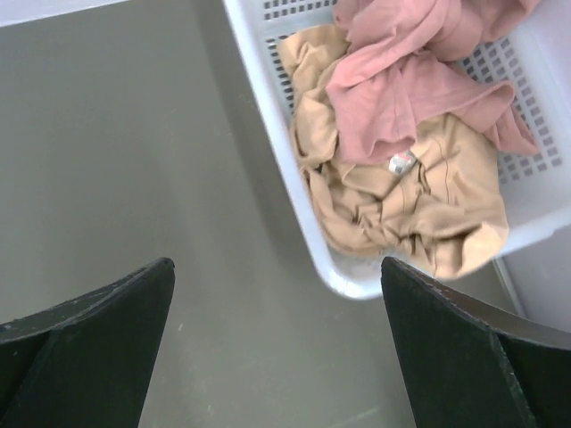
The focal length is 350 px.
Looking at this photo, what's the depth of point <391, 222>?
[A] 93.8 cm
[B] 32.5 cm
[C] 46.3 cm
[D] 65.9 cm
[B]
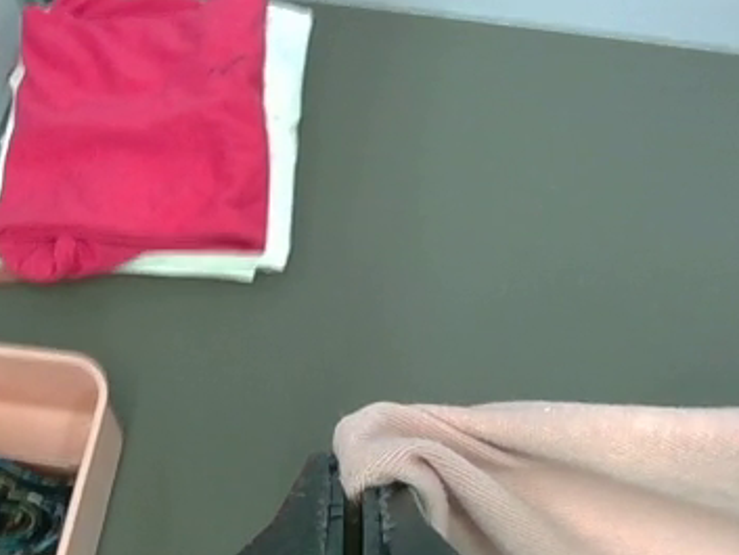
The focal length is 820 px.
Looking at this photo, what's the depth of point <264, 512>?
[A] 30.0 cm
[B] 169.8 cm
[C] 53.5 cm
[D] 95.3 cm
[C]
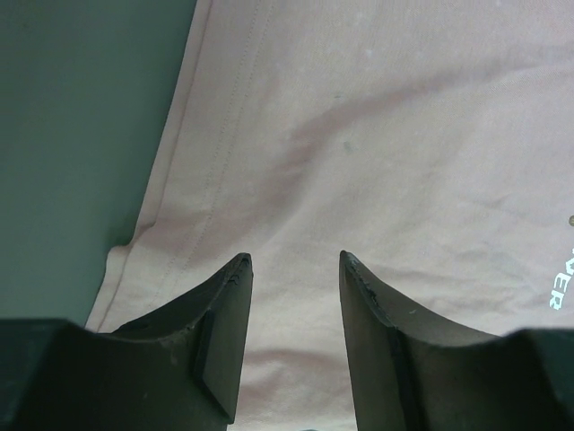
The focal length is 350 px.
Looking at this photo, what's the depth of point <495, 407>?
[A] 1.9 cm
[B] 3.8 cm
[B]
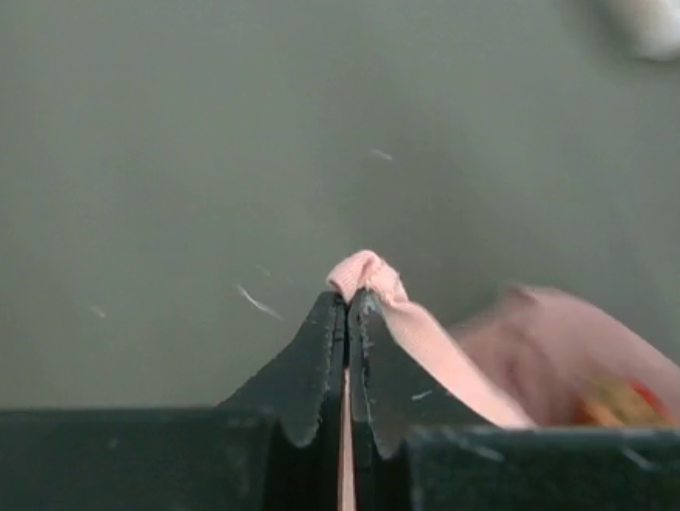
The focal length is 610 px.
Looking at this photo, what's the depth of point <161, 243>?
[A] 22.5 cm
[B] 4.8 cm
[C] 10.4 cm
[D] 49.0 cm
[D]
